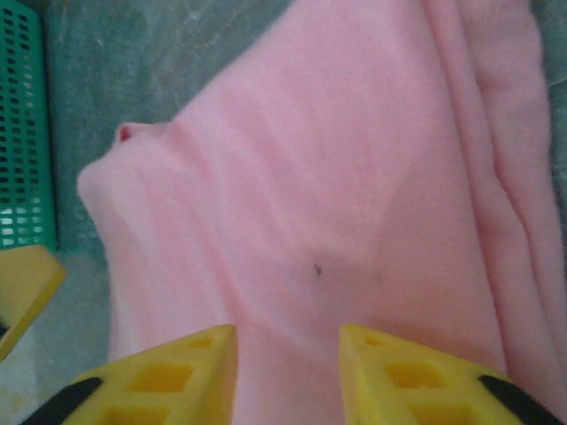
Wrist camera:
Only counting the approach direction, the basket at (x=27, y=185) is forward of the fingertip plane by 270 mm.
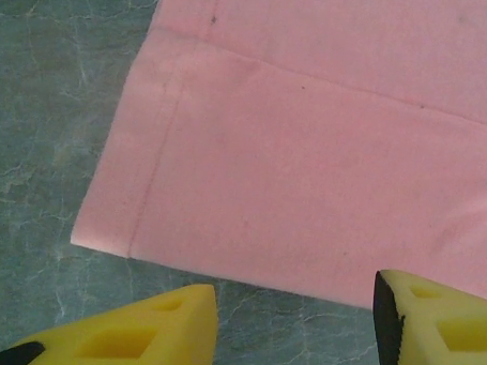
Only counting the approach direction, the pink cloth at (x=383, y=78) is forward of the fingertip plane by 117 mm.
